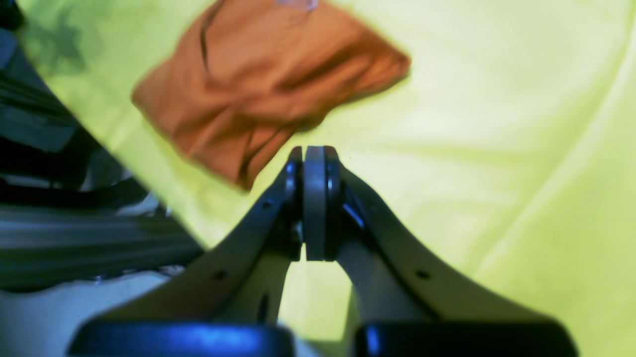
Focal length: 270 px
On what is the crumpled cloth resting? On a pale yellow-green surface.
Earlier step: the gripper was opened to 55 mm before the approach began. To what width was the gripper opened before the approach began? The gripper was opened to 55 mm.
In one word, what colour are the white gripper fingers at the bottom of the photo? Black.
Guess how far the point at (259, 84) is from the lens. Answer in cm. 26.9
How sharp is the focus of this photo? Rather soft and blurry.
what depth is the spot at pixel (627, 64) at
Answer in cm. 24.3
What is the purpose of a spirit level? A spirit level is used to check whether a surface is perfectly horizontal or vertical.
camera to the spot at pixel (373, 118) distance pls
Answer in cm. 27.3
